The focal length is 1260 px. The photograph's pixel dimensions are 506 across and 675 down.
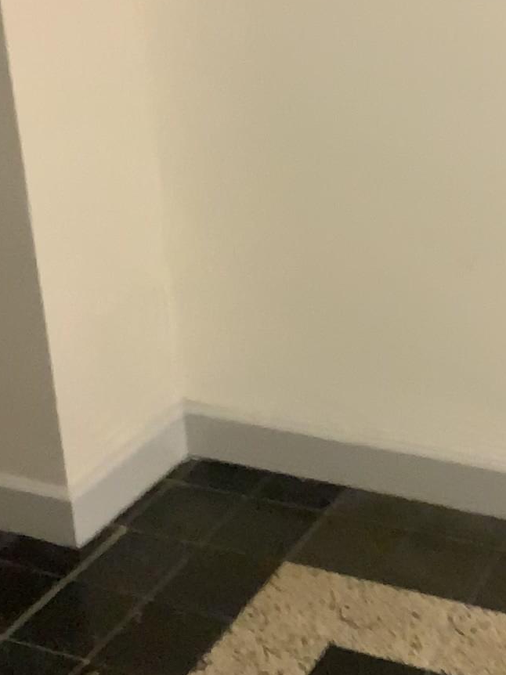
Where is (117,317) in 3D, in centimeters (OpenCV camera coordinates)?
(-29, -5, 277)

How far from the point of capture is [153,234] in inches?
111

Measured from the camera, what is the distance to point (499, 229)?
98.6 inches

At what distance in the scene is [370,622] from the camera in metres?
2.48

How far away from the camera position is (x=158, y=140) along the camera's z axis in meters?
2.80

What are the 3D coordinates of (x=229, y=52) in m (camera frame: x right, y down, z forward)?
(-0.05, -0.61, 2.68)

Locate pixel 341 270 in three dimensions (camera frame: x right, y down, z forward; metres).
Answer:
(0.19, -0.15, 2.74)

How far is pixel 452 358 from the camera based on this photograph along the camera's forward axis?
8.78ft

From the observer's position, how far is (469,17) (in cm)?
237

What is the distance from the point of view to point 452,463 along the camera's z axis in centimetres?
277

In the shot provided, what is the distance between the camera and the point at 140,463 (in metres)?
2.92

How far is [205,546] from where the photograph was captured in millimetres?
2776
